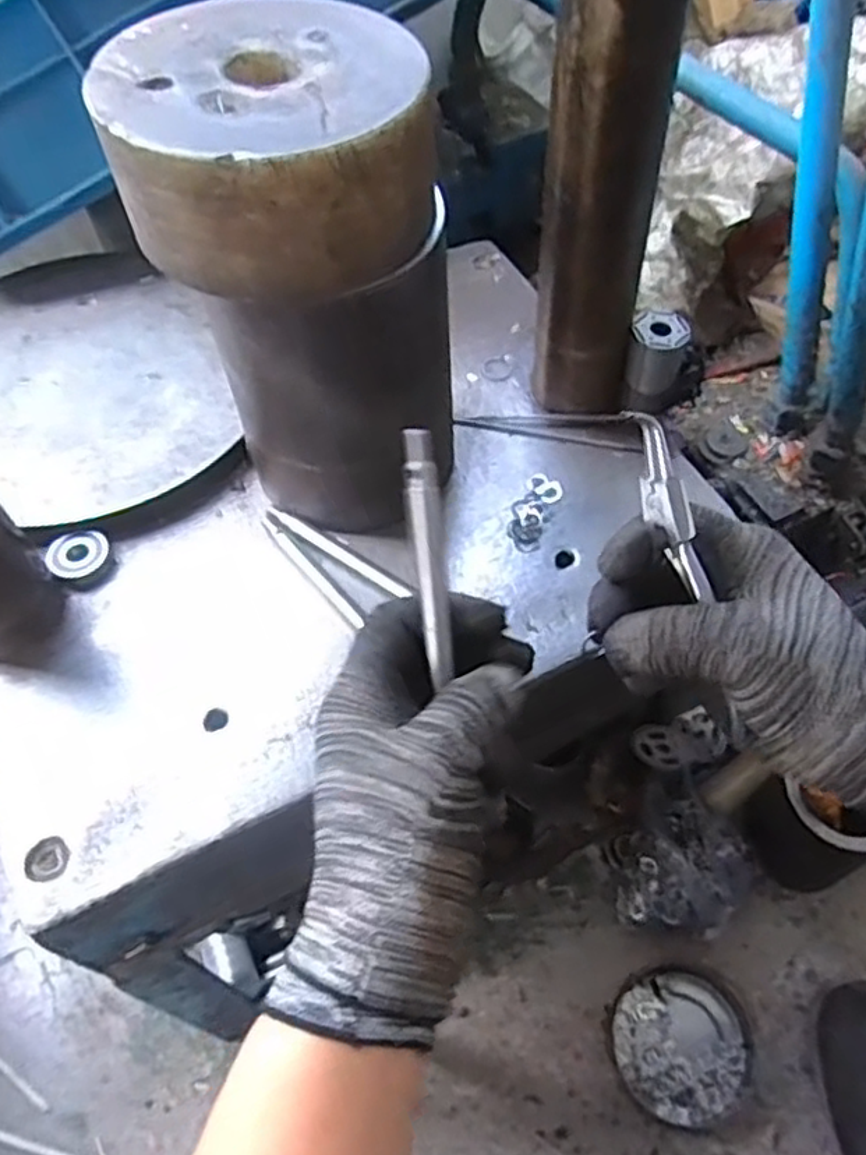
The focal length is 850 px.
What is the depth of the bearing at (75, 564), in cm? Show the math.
Opposite edges: (43, 559), (116, 559)
True size: about 4.5 cm
Size in pixels = 116 - 43 = 73 px
Depth = focal length * true size / size in pixels = 850 * 4.5 / 73 = 52.4 cm
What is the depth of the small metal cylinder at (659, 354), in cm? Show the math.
Opposite edges: (659, 309), (659, 396)
True size: about 5.8 cm
Size in pixels = 396 - 309 = 87 px
Depth = focal length * true size / size in pixels = 850 * 5.8 / 87 = 56.7 cm
